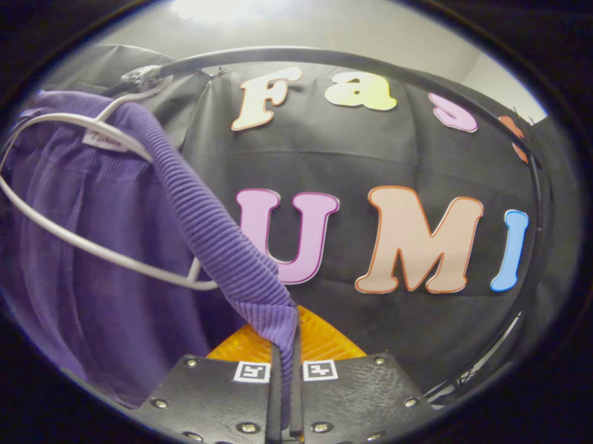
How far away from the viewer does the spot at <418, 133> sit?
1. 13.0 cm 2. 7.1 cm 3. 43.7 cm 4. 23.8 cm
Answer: 3
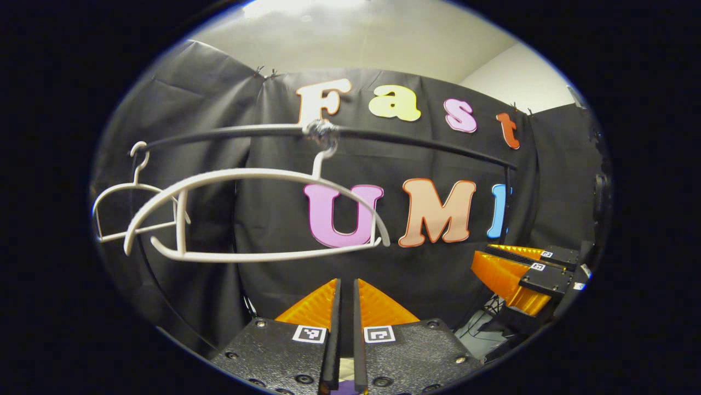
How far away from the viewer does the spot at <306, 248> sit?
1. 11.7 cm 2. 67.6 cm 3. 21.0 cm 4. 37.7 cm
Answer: 2
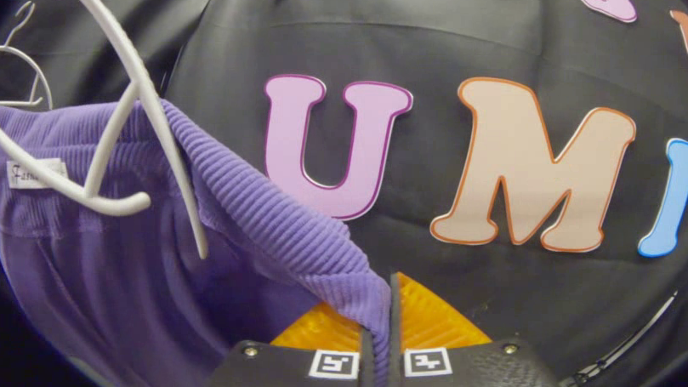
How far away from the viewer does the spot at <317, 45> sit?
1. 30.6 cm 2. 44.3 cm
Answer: 2
